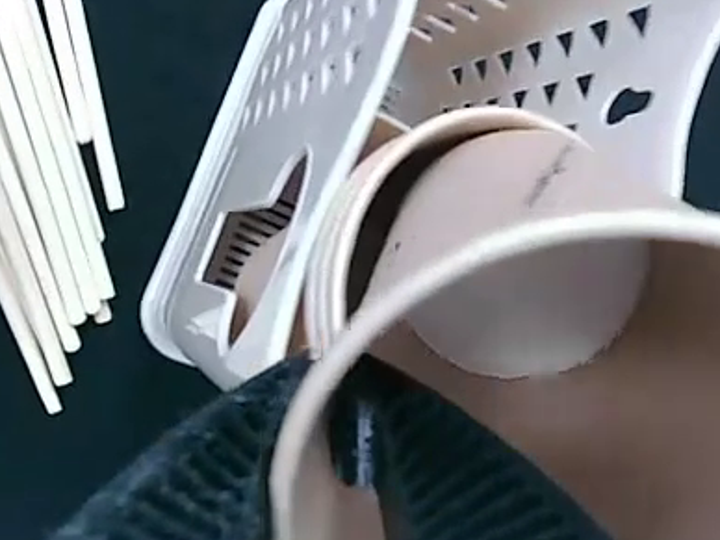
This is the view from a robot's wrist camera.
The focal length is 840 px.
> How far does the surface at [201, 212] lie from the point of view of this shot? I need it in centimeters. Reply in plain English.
The depth is 29.5cm.
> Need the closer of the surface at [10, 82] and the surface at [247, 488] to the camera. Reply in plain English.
The surface at [247, 488] is nearer the lens.
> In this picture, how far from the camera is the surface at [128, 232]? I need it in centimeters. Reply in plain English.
Close to 29.6cm.
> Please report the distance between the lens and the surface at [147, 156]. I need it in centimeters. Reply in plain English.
29.8cm or so.
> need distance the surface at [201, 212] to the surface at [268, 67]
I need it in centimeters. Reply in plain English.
Roughly 5.6cm.
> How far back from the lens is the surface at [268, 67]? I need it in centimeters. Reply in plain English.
Close to 27.7cm.
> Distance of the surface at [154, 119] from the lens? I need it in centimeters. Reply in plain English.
About 29.8cm.
